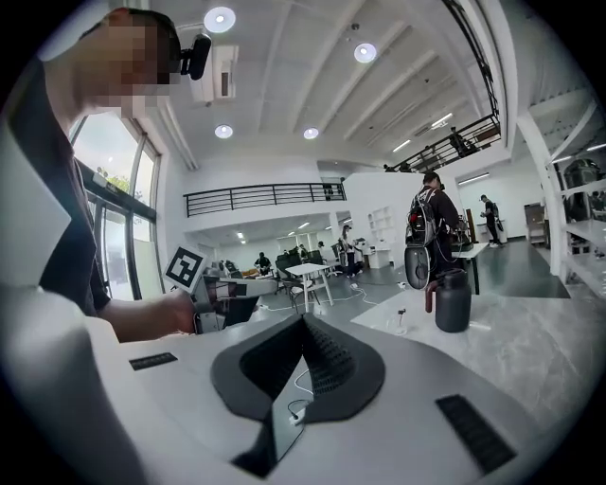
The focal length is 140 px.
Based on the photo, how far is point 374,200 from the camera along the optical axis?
4292mm

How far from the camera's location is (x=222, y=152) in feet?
14.026

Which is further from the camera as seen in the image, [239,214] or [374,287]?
[239,214]

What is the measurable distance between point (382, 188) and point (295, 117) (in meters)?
4.055

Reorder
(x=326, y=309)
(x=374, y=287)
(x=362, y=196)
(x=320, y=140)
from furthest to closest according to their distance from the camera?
(x=320, y=140) > (x=362, y=196) > (x=374, y=287) > (x=326, y=309)

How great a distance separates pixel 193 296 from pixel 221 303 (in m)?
0.051

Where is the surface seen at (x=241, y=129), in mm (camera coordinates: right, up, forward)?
(-2364, 4317, 4304)

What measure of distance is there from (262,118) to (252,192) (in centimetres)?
284.1

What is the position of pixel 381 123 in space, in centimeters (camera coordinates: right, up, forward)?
(338.2, 528.5, 475.2)

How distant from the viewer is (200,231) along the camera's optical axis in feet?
12.864

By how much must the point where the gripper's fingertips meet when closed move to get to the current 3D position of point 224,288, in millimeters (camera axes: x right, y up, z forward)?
(-125, -22, 107)

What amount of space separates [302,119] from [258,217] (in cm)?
423.0

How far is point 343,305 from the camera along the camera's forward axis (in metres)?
2.316

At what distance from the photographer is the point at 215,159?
4.185m

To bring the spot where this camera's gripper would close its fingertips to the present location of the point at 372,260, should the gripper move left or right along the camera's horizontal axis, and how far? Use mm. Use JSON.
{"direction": "right", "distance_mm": 2176}

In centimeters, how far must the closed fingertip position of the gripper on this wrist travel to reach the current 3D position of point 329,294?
247.7

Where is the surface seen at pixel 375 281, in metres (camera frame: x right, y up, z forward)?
(1.664, -0.904, 3.088)

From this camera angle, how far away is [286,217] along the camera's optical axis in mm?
4725

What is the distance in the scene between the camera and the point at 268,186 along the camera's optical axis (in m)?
4.695

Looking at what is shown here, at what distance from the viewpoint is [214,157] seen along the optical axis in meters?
4.176

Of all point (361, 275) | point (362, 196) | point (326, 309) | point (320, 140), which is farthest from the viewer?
point (320, 140)

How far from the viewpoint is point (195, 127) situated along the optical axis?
10.851 feet

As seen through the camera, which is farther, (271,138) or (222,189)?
(271,138)

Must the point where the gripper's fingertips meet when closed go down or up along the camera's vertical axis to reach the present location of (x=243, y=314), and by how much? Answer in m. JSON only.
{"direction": "down", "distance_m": 0.087}

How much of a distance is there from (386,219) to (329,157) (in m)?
3.755

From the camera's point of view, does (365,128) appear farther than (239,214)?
Yes

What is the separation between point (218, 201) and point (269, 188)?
1782 mm
